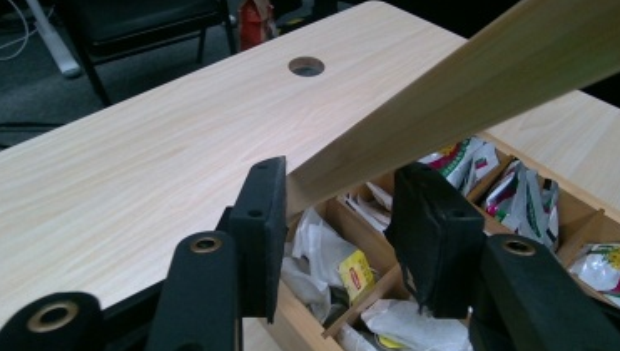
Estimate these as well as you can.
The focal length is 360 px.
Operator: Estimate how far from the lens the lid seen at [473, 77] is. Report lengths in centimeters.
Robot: 5.7 cm.
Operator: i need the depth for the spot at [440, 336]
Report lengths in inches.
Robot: 7.6 in.
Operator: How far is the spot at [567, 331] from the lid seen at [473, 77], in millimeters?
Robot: 39 mm.
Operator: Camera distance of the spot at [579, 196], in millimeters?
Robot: 266 mm.
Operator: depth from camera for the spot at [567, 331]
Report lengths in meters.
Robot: 0.050 m.
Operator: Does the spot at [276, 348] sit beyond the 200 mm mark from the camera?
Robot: Yes.
